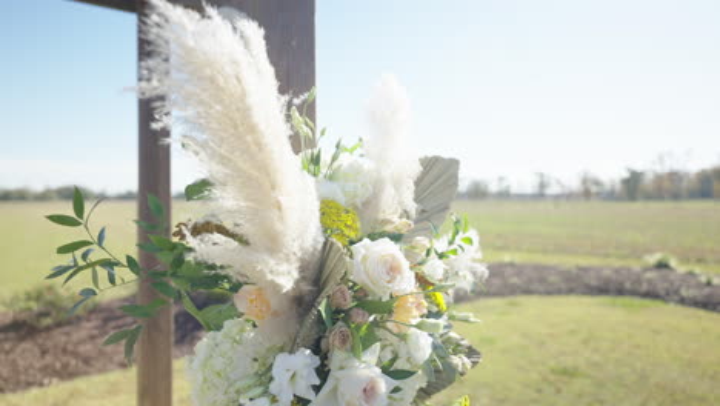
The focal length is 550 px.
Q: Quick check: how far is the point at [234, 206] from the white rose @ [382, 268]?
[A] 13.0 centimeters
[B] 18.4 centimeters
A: B
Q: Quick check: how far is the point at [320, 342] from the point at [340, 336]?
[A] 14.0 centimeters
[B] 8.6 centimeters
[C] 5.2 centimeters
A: C
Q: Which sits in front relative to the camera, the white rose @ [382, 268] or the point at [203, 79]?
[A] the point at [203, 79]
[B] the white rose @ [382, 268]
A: A
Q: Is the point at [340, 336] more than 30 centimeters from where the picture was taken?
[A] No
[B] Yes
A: B
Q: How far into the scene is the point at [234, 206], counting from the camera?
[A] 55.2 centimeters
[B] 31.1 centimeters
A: A
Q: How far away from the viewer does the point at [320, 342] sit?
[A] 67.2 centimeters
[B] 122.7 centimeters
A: A
